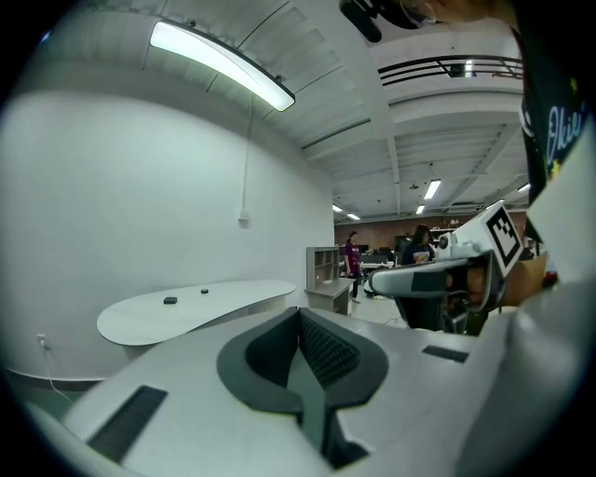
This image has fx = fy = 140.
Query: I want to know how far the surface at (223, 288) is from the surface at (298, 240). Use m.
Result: 1.08m.
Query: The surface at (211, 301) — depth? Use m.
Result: 0.68m.
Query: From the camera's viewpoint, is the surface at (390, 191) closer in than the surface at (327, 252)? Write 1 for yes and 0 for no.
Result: 0
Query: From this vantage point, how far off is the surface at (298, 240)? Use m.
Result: 1.78m.
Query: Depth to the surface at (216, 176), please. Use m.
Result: 1.00m.
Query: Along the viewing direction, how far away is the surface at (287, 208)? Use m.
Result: 1.62m.
